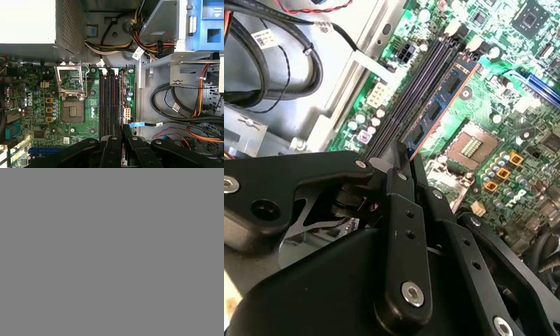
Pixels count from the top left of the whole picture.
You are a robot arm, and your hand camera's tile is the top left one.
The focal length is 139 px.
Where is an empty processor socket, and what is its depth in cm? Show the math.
Position in the image: (71, 111)
Opposite edges: (62, 112), (83, 112)
Span in pixels = 83 - 62 = 21 px
Physical span ≈ 4.0 cm
Depth = focal length × physical span / span in pixels = 139 × 4.0 / 21 = 26.5 cm
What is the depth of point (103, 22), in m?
0.27
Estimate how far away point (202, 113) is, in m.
0.24
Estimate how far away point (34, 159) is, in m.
0.27
